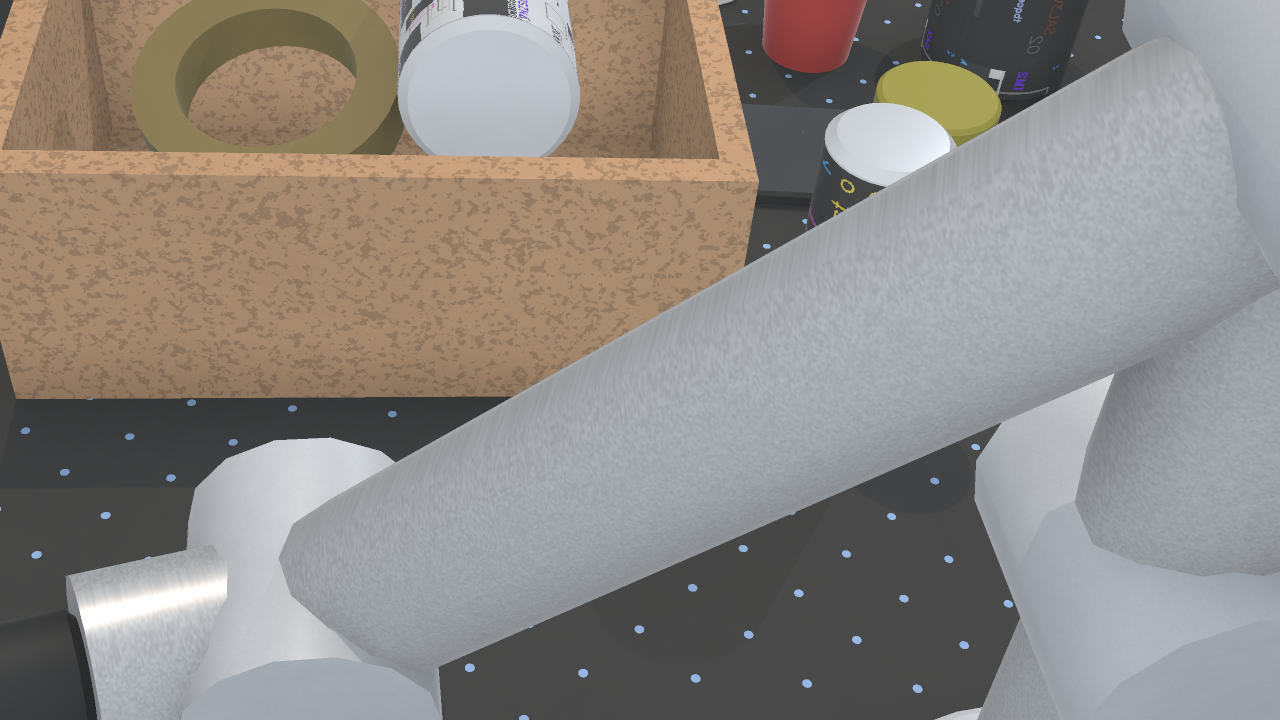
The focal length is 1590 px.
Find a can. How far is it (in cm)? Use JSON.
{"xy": [487, 76], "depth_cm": 63.6}
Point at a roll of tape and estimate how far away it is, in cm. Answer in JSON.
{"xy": [261, 26], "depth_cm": 69.8}
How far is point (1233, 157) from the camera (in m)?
0.30
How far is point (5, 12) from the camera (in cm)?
86.5
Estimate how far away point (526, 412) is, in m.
0.42
